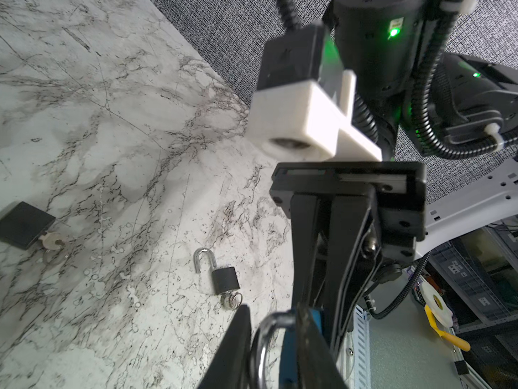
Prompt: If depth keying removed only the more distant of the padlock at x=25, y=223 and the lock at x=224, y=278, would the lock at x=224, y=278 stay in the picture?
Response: no

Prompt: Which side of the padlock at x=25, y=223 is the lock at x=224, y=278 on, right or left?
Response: right

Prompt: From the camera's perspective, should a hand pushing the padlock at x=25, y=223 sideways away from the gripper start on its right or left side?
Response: right

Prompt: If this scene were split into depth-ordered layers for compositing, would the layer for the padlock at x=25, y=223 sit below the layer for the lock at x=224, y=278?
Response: no

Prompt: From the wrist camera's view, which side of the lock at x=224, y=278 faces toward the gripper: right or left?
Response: right

